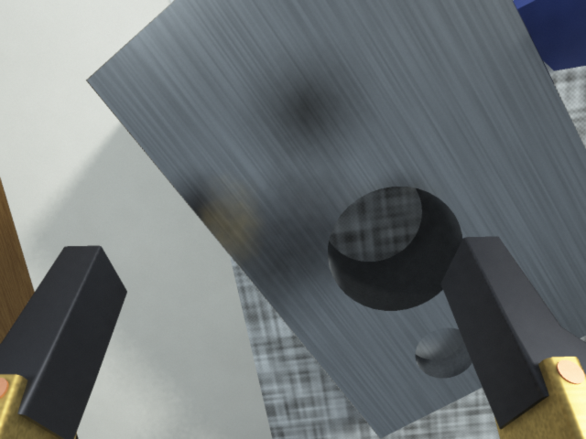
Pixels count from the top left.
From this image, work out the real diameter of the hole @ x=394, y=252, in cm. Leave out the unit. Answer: 5.3
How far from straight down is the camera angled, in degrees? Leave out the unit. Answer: 17
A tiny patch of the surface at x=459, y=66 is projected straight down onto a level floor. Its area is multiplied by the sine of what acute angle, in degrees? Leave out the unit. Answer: 90
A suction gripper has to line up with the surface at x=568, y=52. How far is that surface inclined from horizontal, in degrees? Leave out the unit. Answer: 90
